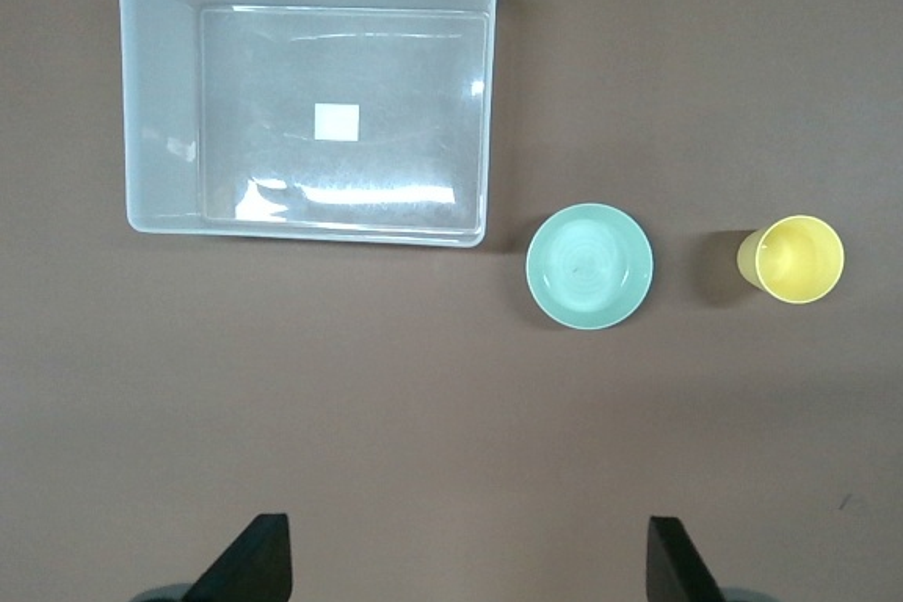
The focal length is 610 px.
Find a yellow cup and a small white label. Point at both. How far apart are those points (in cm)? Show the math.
Yellow cup: pixel (792, 257), depth ≈ 59.5 cm
Small white label: pixel (336, 121), depth ≈ 61.1 cm
Offset in the image plane ≈ 47.4 cm
Depth offset = 61.1 - 59.5 = 1.6 cm
Total distance = √(offset in the image plane² + depth offset²) = √(47.4² + 1.6²) = 47.4 cm
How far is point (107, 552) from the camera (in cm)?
68.9
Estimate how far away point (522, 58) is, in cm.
59.7
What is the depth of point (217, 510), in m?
0.676
